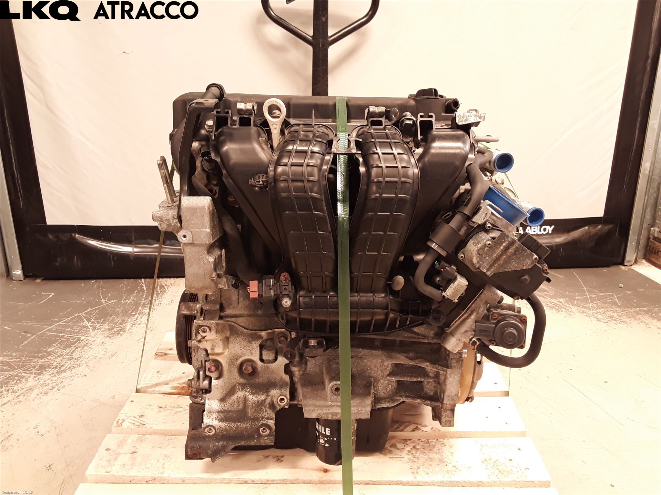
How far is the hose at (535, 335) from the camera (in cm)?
90.5
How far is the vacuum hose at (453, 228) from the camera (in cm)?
88.5
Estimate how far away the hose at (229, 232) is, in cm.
91.0
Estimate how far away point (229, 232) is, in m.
0.855
